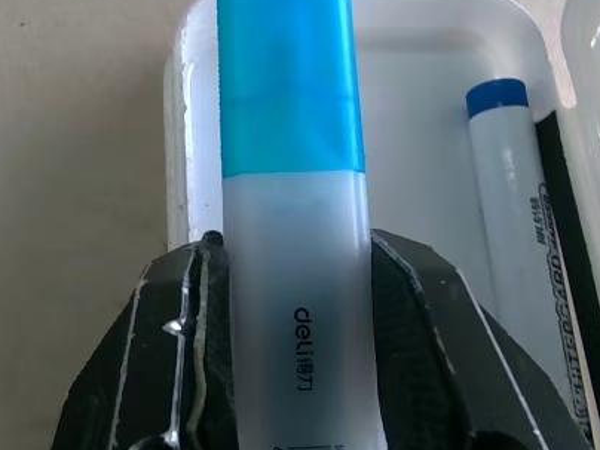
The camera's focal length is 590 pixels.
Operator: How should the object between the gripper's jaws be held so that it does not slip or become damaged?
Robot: Firmly but gently, by its sides.
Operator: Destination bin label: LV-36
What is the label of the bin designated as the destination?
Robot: LV-36
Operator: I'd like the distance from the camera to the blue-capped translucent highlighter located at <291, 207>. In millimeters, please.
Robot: Depth: 88 mm.
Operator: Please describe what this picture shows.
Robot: A black gripper holds a translucent, blue-capped item labelled "deli" above a white tray in which a white marker with a blue end is lying.
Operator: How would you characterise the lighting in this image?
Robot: The lighting is rather dim and soft, with the gripper appearing especially dark.
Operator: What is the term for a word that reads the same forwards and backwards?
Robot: Such a word is called a palindrome.
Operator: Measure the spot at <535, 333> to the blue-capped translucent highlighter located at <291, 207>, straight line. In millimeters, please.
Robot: roughly 72 mm
